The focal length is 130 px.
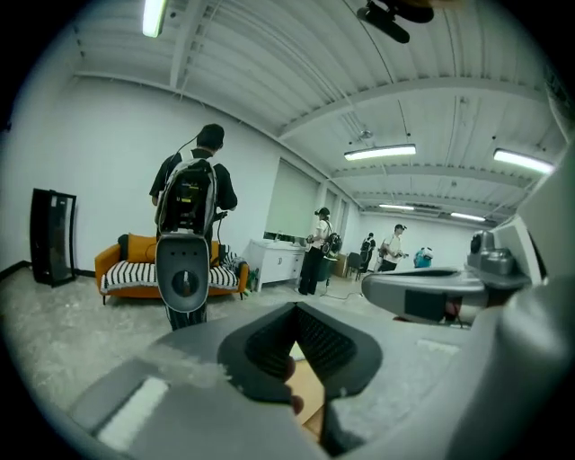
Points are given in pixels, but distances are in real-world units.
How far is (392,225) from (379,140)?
11.653 feet

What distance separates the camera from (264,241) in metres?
2.27

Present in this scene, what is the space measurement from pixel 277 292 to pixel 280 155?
8.294 ft

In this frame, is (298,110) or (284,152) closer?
(298,110)

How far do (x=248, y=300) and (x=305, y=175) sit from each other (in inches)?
115.10

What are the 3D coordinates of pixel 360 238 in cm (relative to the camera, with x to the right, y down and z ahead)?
(271.2, 19.1, 495.5)

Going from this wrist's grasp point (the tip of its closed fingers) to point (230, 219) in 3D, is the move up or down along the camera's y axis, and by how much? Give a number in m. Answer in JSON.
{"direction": "up", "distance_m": 0.271}

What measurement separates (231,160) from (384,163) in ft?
9.54

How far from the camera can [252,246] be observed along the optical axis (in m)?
2.22

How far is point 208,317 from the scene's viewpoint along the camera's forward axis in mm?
1167

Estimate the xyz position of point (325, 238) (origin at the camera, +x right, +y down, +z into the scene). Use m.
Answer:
(0.562, 0.080, 2.170)

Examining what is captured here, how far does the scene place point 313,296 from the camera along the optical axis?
2.22m

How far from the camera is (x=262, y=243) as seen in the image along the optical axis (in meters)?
2.07

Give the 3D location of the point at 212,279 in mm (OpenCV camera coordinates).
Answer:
(-867, 510, 1329)

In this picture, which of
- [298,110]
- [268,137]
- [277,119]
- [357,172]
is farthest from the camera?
[357,172]

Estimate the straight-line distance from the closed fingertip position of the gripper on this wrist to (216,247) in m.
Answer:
1.98

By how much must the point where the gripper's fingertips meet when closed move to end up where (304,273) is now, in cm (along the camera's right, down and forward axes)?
(21.3, 63.2, 215.2)

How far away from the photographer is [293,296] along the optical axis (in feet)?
6.92

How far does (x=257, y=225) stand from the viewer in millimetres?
2349

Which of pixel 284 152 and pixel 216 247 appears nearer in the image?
pixel 216 247

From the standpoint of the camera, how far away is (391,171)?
7.584 ft

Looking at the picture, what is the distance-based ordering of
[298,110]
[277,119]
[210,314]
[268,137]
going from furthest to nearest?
[268,137], [277,119], [298,110], [210,314]

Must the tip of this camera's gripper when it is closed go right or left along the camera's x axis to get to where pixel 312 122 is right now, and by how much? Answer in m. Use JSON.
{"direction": "right", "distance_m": 0.288}

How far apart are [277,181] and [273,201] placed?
1.428 feet

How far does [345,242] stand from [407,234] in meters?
2.28

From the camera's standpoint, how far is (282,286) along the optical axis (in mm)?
2428

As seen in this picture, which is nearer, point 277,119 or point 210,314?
point 210,314
